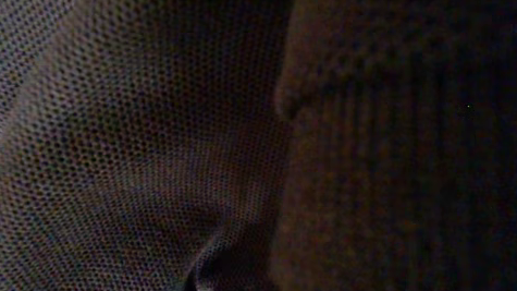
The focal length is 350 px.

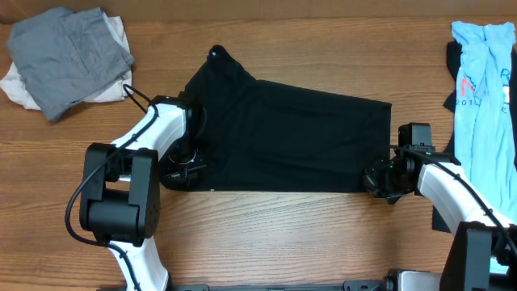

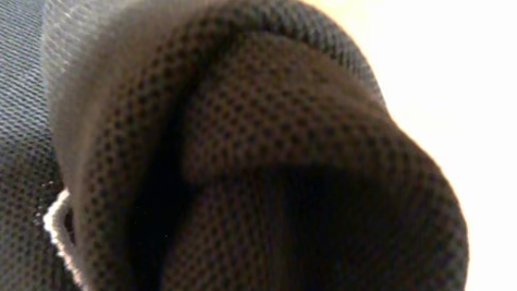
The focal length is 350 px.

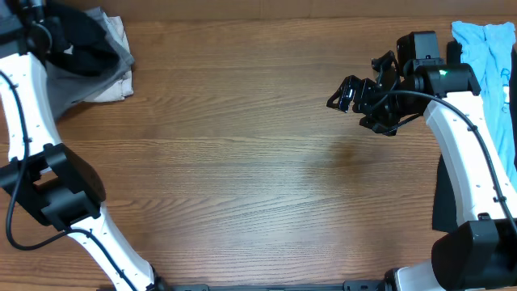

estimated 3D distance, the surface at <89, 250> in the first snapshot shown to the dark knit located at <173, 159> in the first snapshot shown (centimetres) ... 2.9
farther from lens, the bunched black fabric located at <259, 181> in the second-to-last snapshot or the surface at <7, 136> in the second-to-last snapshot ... surface at <7, 136> in the second-to-last snapshot
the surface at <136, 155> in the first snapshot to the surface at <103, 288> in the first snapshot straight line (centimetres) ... 3.3
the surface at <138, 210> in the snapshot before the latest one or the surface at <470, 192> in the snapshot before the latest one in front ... surface at <138, 210> in the snapshot before the latest one
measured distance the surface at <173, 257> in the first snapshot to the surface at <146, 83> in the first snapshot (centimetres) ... 4.2
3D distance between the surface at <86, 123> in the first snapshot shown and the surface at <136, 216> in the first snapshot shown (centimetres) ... 2.5
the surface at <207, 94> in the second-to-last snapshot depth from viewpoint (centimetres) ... 5.5
